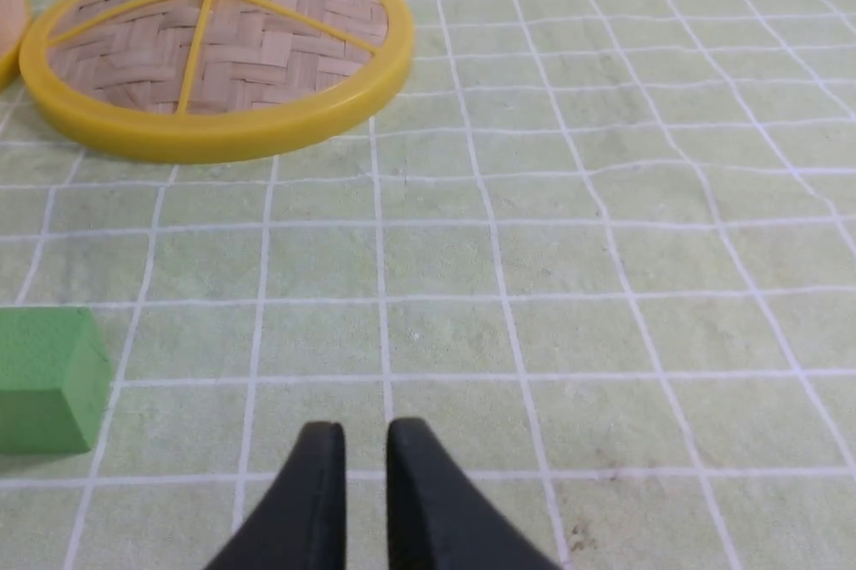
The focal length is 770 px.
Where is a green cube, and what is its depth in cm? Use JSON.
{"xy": [34, 377], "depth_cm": 23.9}
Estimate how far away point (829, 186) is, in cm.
35.7
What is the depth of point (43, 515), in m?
0.244
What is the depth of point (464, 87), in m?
0.433
